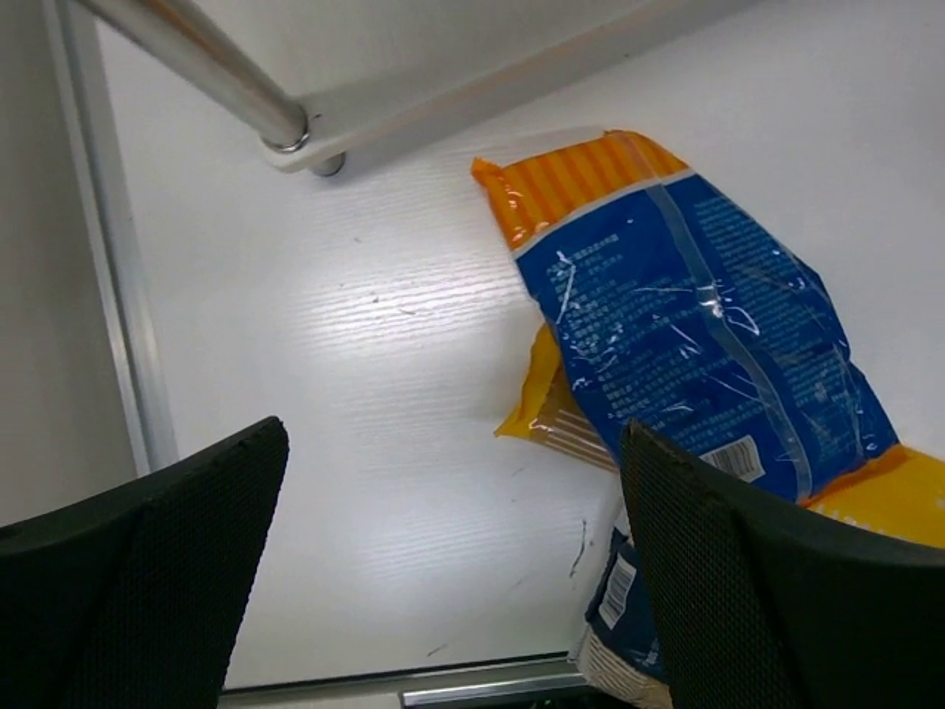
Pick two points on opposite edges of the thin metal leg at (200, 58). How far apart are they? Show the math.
Real size ≈ 2.3 cm
Edges: (186, 78), (222, 31)
Size in pixels = sqrt((222 - 186)^2 + (78 - 31)^2) = 59 px
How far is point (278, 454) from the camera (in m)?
0.143
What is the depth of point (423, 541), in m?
0.396
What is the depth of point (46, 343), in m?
0.399
